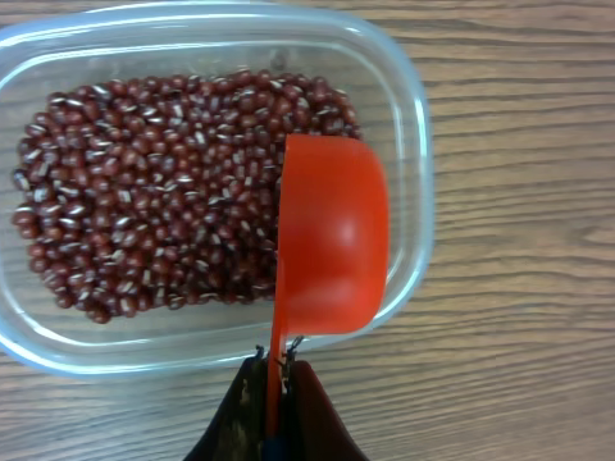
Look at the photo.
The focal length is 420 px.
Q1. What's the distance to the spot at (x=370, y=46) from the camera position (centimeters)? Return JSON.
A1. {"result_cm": 20.6}

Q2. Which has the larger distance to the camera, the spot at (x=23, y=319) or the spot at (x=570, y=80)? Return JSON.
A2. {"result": "spot at (x=570, y=80)"}

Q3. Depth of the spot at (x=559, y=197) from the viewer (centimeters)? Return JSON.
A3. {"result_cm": 24.9}

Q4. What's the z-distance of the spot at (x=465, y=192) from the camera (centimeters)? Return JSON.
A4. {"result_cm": 23.5}

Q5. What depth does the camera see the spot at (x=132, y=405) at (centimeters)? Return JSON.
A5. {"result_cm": 21.1}

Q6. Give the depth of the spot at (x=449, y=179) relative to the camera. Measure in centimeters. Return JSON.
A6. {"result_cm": 23.2}

